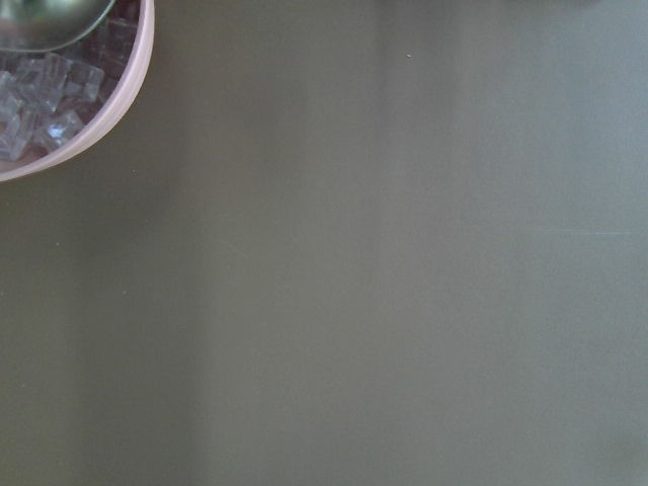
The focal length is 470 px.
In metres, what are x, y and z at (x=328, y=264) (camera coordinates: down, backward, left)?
(0.017, -0.345, -0.002)

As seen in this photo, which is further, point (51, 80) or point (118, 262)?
point (118, 262)

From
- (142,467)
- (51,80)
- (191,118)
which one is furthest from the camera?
(142,467)

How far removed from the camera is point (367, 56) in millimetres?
332

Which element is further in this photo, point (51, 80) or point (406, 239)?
point (406, 239)

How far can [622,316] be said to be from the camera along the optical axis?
1.186 ft

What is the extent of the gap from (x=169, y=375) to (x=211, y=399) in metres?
0.036

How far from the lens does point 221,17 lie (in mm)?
324

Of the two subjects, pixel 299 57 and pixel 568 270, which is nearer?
pixel 299 57

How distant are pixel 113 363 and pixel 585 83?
402 mm

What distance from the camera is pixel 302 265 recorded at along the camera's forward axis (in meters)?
0.344

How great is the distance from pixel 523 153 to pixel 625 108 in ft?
0.273

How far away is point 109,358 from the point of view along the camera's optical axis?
0.342m

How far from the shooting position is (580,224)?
1.157ft

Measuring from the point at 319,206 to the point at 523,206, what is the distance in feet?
0.500

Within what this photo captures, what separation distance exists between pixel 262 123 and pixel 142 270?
13.7cm

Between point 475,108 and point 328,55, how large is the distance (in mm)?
113

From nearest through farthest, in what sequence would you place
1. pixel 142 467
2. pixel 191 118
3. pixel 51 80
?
pixel 51 80 → pixel 191 118 → pixel 142 467

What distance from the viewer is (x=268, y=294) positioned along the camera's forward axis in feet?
1.129

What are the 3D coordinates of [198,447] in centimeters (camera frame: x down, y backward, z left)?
(15.5, -35.2, 9.5)

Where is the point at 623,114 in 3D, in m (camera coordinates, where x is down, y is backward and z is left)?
(-0.094, -0.346, -0.221)

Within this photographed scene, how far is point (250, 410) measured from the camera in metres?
0.351

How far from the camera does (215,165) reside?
0.333 m
